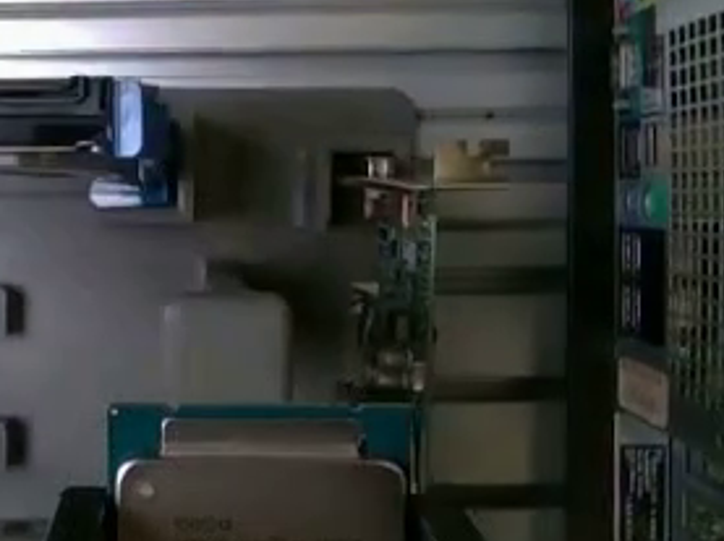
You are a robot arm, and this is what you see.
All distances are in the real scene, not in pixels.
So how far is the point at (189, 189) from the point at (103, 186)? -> 36 mm
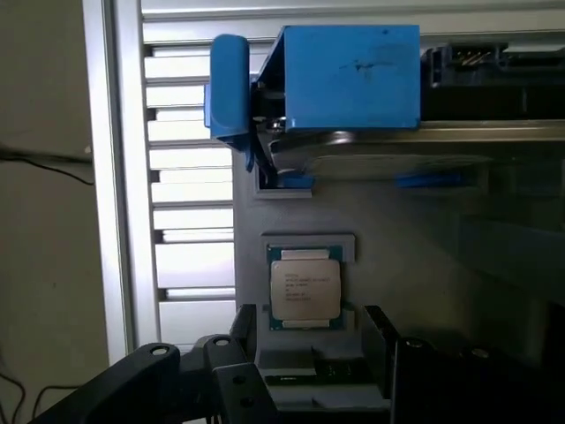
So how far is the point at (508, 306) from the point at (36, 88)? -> 1262 mm
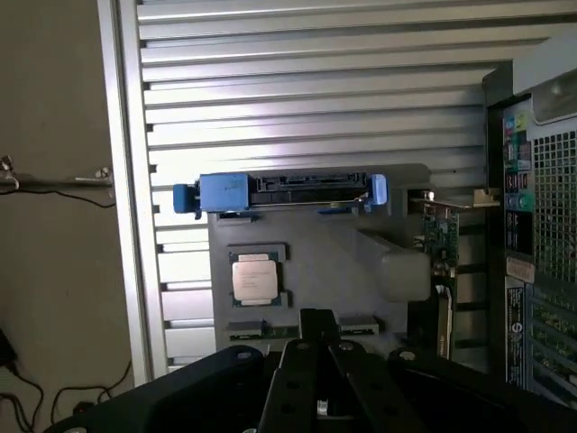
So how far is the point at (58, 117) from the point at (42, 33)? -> 267 mm
